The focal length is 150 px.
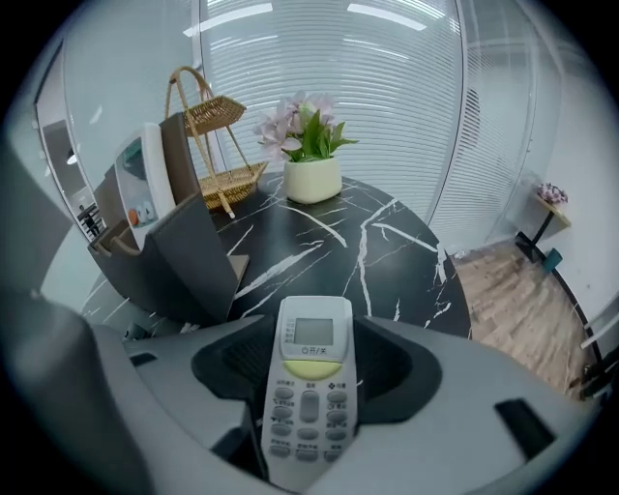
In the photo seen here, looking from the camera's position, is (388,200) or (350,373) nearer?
(350,373)

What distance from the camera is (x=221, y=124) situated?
0.25 metres

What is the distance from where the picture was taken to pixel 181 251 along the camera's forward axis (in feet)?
0.26

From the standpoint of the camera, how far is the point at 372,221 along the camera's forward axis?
0.22 meters

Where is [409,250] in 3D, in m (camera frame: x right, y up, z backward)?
(0.126, -0.007, -0.166)

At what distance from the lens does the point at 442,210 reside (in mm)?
723

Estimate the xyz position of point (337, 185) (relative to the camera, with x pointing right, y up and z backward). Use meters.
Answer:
(0.055, 0.126, -0.291)

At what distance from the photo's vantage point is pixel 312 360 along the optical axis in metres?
0.07

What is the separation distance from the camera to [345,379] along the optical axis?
0.224 ft

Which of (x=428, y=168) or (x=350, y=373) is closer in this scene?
(x=350, y=373)

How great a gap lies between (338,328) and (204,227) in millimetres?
124

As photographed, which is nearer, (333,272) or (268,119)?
(333,272)

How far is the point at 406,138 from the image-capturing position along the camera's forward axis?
18.20 inches

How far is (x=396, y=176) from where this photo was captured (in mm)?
577

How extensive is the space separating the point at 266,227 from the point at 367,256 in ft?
0.52

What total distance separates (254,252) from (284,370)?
146 millimetres

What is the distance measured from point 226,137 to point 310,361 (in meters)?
0.67

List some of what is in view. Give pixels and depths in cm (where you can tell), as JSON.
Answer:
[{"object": "container", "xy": [183, 252], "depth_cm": 8.0}, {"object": "white remote control", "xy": [309, 397]}]
